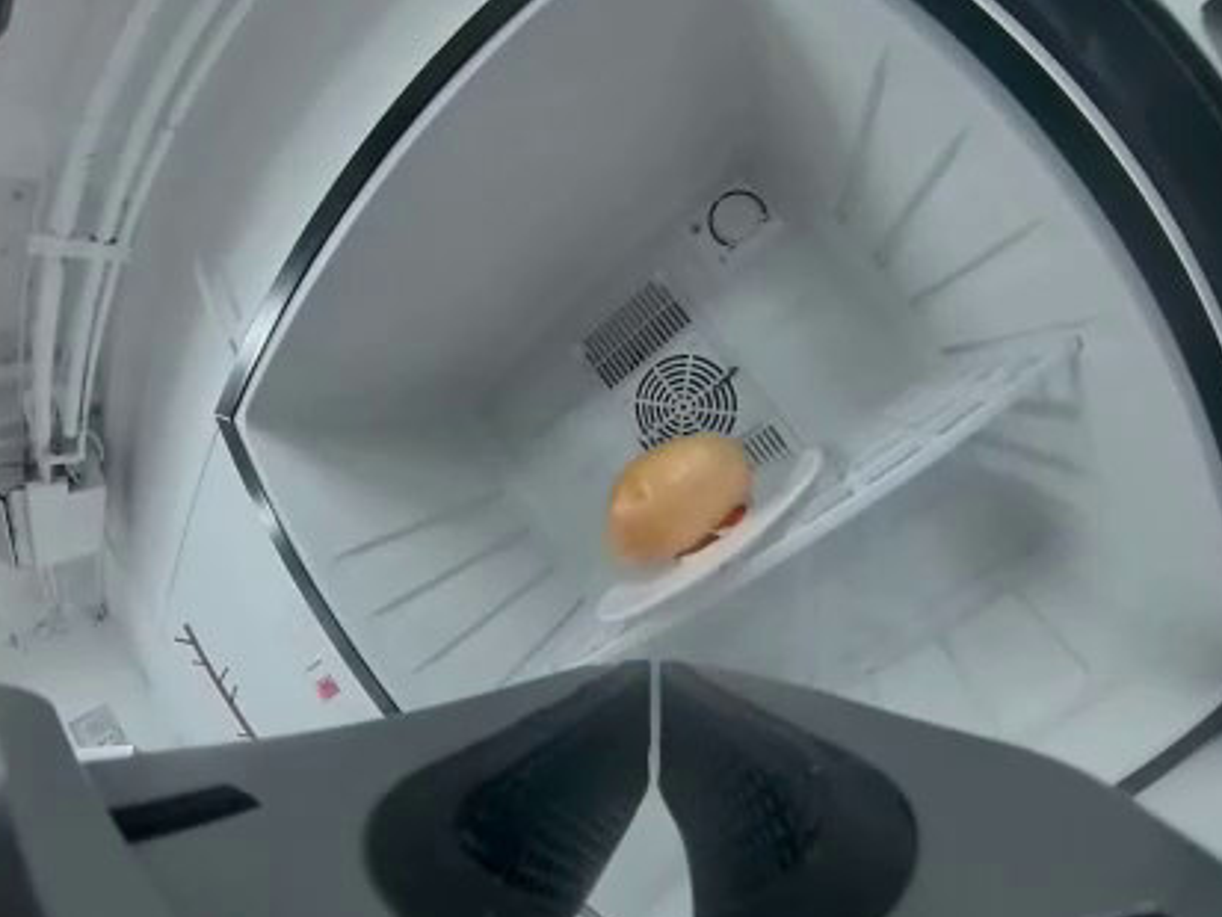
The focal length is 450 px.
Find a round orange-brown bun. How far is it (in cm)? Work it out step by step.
Pixel: (687, 486)
Edges: (607, 532), (747, 461)
Size in the image = √((747 - 607)² + (532 - 461)²) = 157 px
True size ≈ 8.5 cm
Depth = focal length × true size / size in the image = 450 × 8.5 / 157 = 24.4 cm
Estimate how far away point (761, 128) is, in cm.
26.9
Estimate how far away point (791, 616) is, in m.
0.351
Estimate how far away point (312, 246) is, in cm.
17.5
